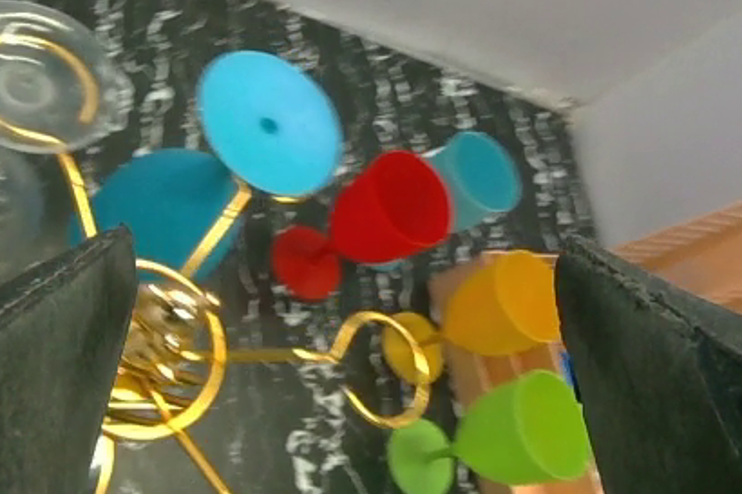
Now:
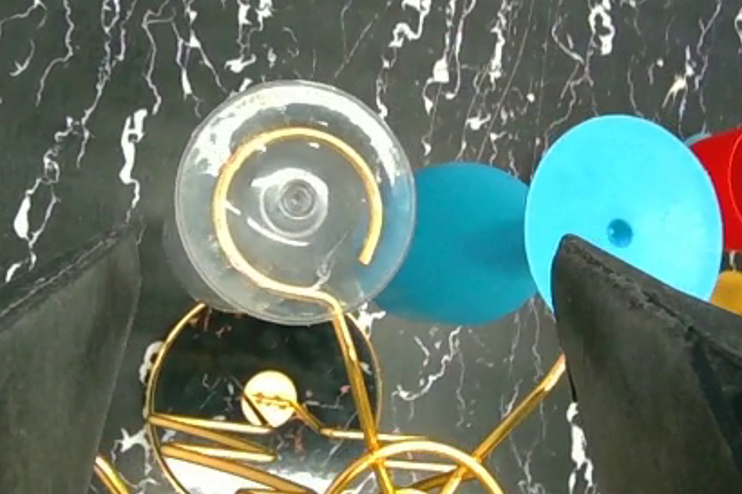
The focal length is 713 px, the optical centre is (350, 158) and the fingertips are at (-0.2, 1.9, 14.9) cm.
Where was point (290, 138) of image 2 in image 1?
[22, 41]
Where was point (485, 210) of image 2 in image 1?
[180, 163]
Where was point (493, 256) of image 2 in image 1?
[190, 188]
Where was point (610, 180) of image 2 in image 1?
[257, 91]
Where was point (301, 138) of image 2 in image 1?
[30, 42]
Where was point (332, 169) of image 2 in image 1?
[55, 64]
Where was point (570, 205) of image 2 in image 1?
[229, 106]
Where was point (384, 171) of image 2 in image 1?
[95, 67]
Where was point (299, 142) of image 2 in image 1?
[29, 44]
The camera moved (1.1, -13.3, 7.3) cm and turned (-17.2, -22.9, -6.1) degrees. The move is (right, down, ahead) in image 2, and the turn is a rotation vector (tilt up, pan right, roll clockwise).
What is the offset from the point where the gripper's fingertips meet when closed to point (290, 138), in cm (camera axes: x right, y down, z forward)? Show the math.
Same point in image 1: (22, 41)
Lens distortion: small
Without the rotation = (22, 41) rotated by (17.2, 22.9, 6.1) degrees = (338, -197)
Disparity in y = -197 - 138 = -335 px
Pixels from centre = -197 - 158 = -355 px
Depth = (focal length * move down - pixels from centre * move ahead) / disparity = (713 * (-13.3) - (-355) * 7.3) / (-335) = (-9482.9 - (-2591.5)) / (-335) = -6891.4 / (-335) = 20.6 cm
Right of the camera = (x - centre x) * depth / focal length = (290 - 350) * 20.6 / 713 = -1.7 cm
Down from the camera = (y - centre y) * depth / focal length = (138 - 158) * 20.6 / 713 = -0.6 cm
Offset = (right, down, depth) - fingertips = (-1.7, -0.6, 20.6) - (-0.2, 1.9, 14.9) = (-1.5, -2.5, 5.7) cm
Would closing now pinch that exact spot? no
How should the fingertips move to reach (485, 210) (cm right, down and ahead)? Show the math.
Same point in image 1: (180, 163)
Lens distortion: small
Without the rotation = (180, 163) rotated by (17.2, 22.9, 6.1) degrees = (482, -62)
Disparity in y = -62 - 210 = -272 px
Pixels from centre = -62 - 158 = -220 px
Depth = (focal length * move down - pixels from centre * move ahead) / disparity = (713 * (-13.3) - (-220) * 7.3) / (-272) = (-9482.9 - (-1606)) / (-272) = -7876.9 / (-272) = 29.0 cm
Right of the camera = (x - centre x) * depth / focal length = (485 - 350) * 29.0 / 713 = 5.5 cm
Down from the camera = (y - centre y) * depth / focal length = (210 - 158) * 29.0 / 713 = 2.1 cm
Offset = (right, down, depth) - fingertips = (5.5, 2.1, 29.0) - (-0.2, 1.9, 14.9) = (5.7, 0.2, 14.1) cm
Would closing now pinch that exact spot? no
